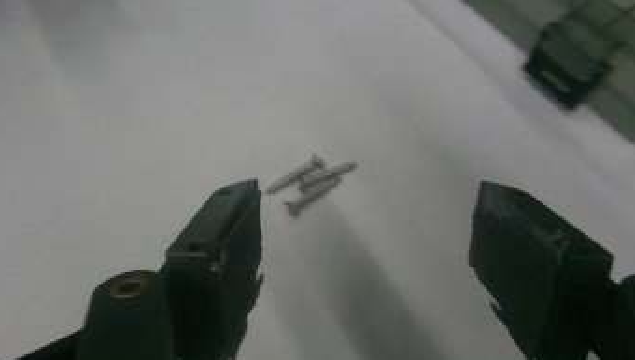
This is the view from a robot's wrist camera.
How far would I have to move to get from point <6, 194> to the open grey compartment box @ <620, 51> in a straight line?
About 24.2 centimetres
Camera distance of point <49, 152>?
About 18.4 centimetres
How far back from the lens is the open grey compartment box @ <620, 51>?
About 12.8 centimetres
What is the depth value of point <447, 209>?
About 15.1 centimetres
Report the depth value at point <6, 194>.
About 17.7 centimetres
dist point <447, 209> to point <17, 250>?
About 17.2 centimetres
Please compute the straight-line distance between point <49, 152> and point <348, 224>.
About 13.9 centimetres
